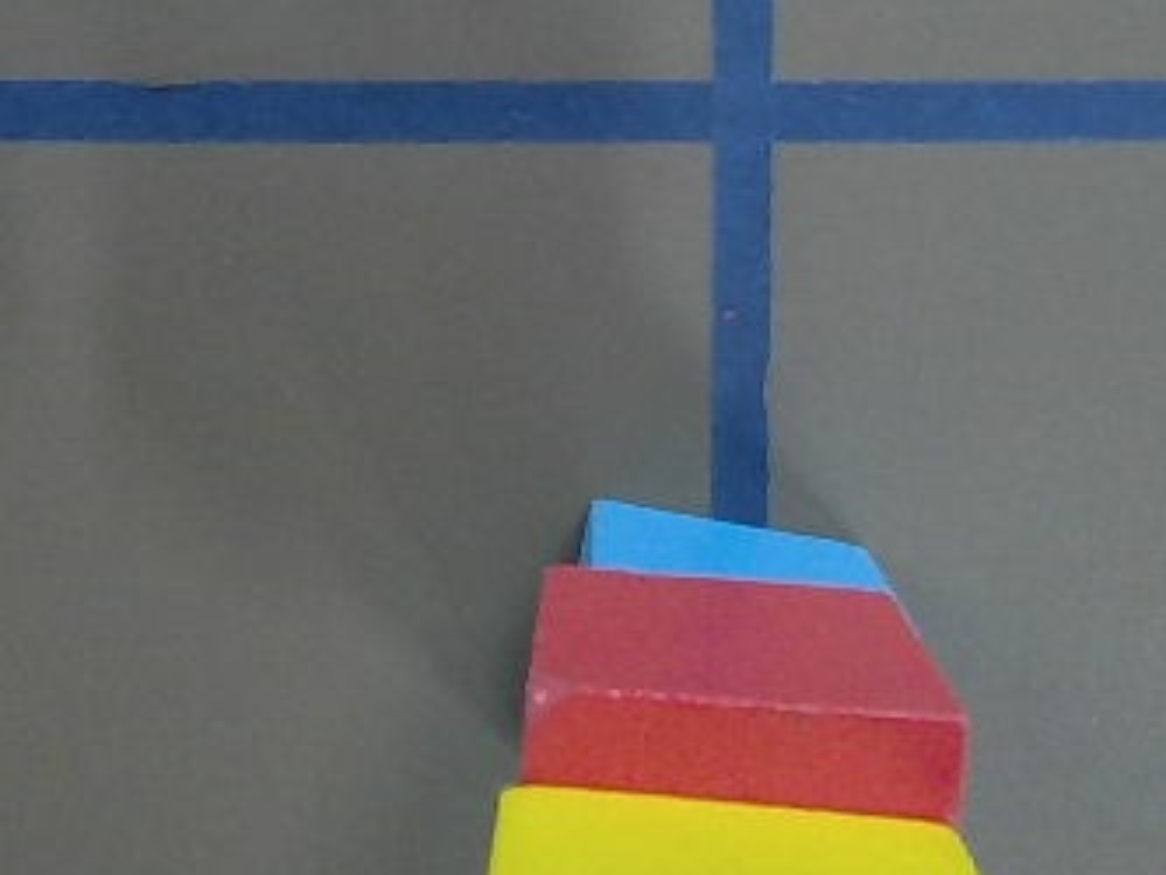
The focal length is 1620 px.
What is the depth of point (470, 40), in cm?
26.6
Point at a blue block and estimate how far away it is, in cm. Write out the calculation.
Location: (625, 540)
Endpoints: (587, 532), (875, 568)
Size in pixels = √((875 - 587)² + (568 - 532)²) = 290 px
True size ≈ 4.7 cm
Distance from the camera = focal length · true size / size in pixels = 1620 · 4.7 / 290 = 26.3 cm
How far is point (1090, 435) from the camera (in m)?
0.275
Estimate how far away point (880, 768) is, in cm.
18.5
